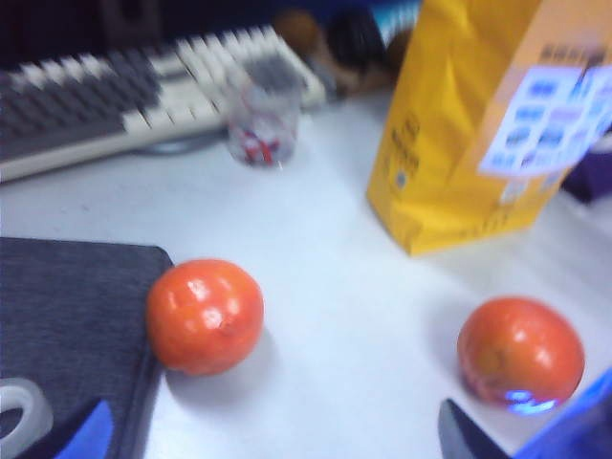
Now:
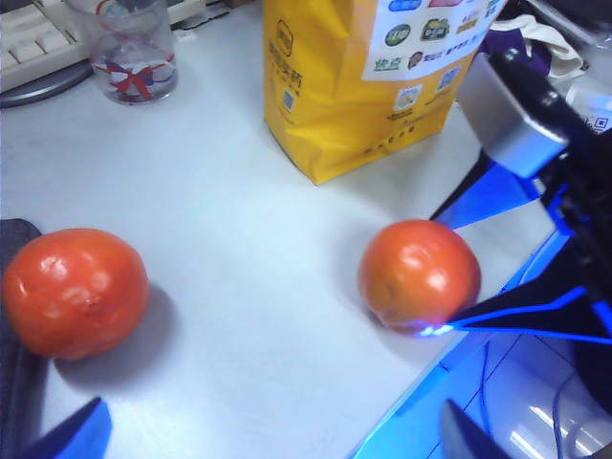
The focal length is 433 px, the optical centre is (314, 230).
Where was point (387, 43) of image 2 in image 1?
[507, 144]
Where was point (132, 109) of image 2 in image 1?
[253, 171]
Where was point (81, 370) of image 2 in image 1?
[189, 388]
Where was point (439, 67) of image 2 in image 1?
[546, 170]
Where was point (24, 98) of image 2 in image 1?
[169, 149]
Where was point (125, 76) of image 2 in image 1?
[256, 143]
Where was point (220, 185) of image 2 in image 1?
[323, 245]
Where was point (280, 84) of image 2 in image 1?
[395, 165]
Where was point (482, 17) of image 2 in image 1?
[591, 132]
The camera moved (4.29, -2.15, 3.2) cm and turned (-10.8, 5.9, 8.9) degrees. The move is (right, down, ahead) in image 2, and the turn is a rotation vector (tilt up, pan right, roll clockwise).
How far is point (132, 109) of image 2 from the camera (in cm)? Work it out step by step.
In image 1: (253, 171)
Lens distortion: small
Corrected for the turn = (253, 171) rotated by (10.8, -5.9, -8.9) degrees = (187, 97)
Parallax in x = 187 − 132 = 55 px
Pixels from centre = 187 − 314 = -127 px
Depth = (focal length × move right − pixels from centre × move ahead) ÷ parallax = (433 × 4.29 − (-127) × 3.2) ÷ 55 = (1857.57 − (-406.4)) ÷ 55 = 2263.97 ÷ 55 = 41.2 cm
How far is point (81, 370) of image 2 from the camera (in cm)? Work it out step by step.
In image 1: (189, 388)
Lens distortion: small
Corrected for the turn = (189, 388) rotated by (10.8, -5.9, -8.9) degrees = (167, 324)
Parallax in x = 167 − 81 = 86 px
Pixels from centre = 167 − 314 = -147 px
Depth = (focal length × move right − pixels from centre × move ahead) ÷ parallax = (433 × 4.29 − (-147) × 3.2) ÷ 86 = (1857.57 − (-470.4)) ÷ 86 = 2327.97 ÷ 86 = 27.1 cm
